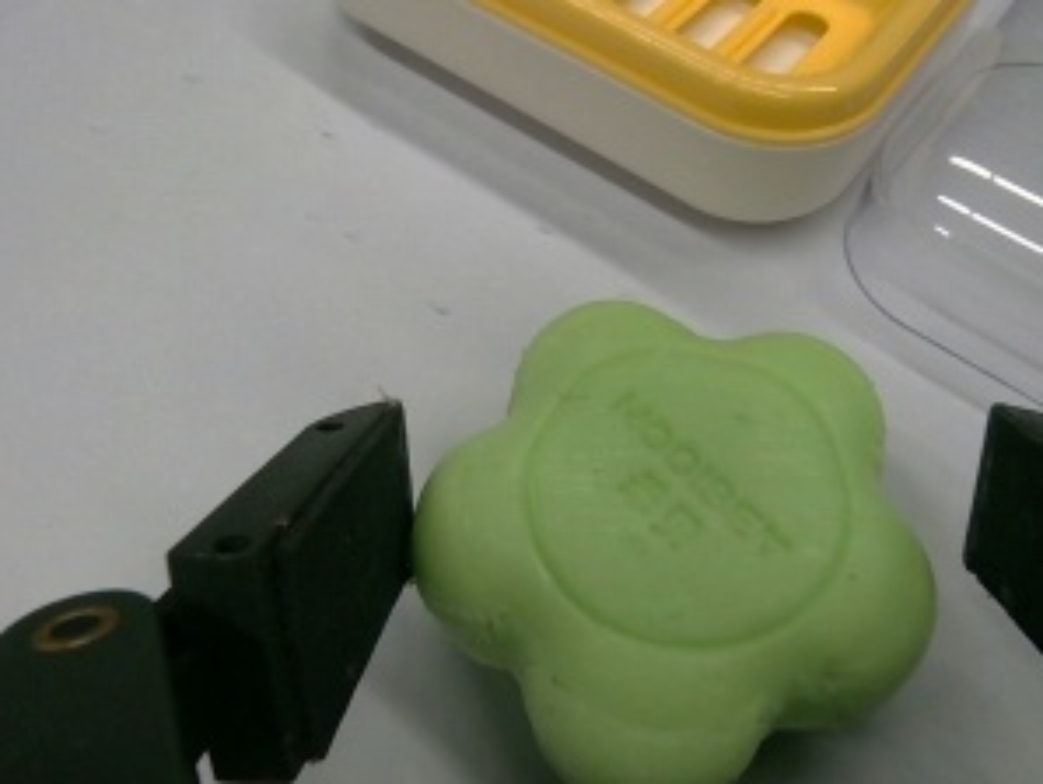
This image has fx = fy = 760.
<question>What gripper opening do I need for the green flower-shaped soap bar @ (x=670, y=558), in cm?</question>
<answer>About 5.8 cm</answer>
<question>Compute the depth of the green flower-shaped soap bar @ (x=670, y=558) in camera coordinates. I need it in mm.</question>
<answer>About 86 mm</answer>
